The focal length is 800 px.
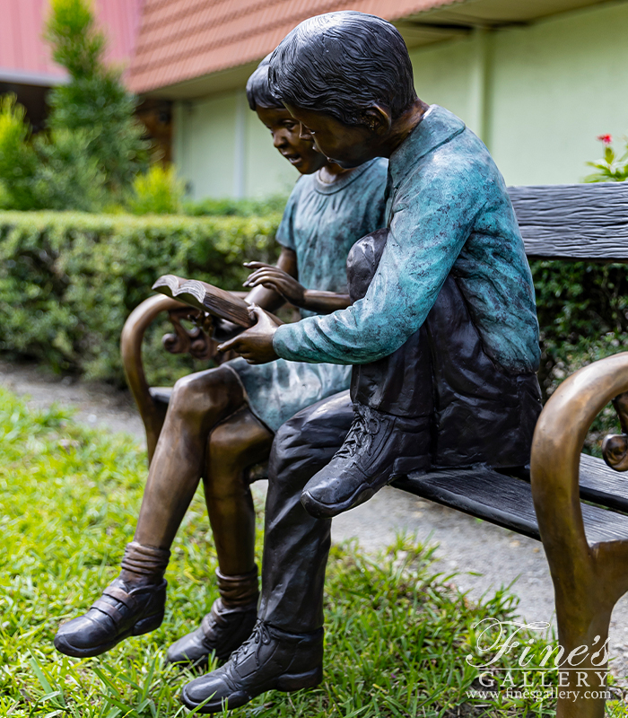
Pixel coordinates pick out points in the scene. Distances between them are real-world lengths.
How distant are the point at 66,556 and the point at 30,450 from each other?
1.35 meters

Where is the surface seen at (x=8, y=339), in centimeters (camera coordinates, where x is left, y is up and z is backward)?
(248, 16, -648)

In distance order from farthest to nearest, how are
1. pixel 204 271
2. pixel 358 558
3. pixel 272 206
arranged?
1. pixel 272 206
2. pixel 204 271
3. pixel 358 558

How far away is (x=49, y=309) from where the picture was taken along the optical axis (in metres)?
5.98

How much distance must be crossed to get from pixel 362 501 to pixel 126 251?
368 cm

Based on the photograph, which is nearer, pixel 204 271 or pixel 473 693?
pixel 473 693

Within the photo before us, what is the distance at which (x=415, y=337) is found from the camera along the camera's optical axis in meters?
1.67

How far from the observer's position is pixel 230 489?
206 cm

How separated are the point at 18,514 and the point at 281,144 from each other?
6.52 feet

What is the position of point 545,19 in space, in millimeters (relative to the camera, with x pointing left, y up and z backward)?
(-1544, 2261, -5316)

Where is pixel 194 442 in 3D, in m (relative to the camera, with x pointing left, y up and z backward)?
(0.30, -0.21, -2.02)

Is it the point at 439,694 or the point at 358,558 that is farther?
the point at 358,558

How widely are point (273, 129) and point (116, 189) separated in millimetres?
7364

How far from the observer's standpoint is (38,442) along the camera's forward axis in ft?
13.7

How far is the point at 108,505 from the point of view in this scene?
332 cm

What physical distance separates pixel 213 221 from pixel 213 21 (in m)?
4.13

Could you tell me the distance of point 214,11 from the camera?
7922 millimetres

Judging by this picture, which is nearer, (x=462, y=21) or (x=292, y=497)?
(x=292, y=497)

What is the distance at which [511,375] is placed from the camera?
1.75 metres

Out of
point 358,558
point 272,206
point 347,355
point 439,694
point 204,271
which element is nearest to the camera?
point 347,355

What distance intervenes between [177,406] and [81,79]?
7.53 metres

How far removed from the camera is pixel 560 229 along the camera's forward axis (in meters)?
2.32

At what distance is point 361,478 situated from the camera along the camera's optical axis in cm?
163
